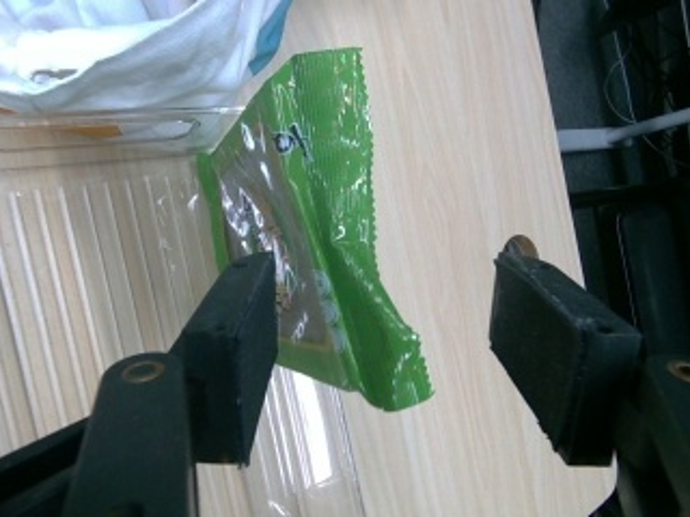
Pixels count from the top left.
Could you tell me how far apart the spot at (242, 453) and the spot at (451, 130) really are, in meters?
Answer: 0.340 m
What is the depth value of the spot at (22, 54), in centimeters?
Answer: 16.8 cm
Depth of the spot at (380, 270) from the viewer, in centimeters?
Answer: 32.9 cm
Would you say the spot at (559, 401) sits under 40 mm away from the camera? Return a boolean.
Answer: False
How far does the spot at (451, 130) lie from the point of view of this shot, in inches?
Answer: 14.6 in
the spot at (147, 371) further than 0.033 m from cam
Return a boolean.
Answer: True
